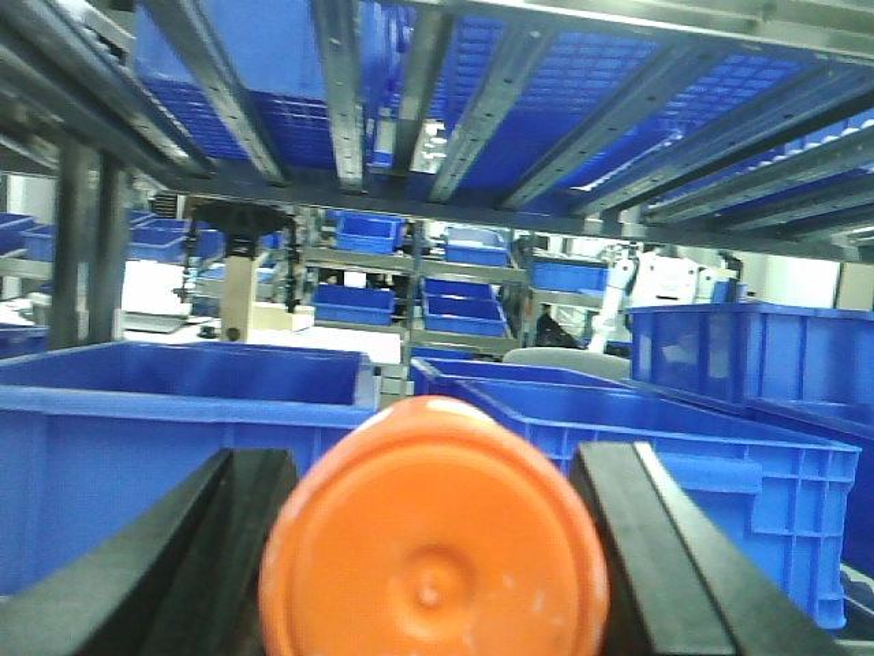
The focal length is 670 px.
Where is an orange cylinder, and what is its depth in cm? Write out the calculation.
Location: (437, 588)
Edges: (273, 526), (596, 526)
Apparent size = 596 − 273 = 323 px
True size ≈ 4.2 cm
Distance from the camera = focal length × true size / apparent size = 670 × 4.2 / 323 = 8.7 cm
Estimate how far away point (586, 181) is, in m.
1.219
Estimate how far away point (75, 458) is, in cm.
49.7
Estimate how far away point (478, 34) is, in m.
0.703
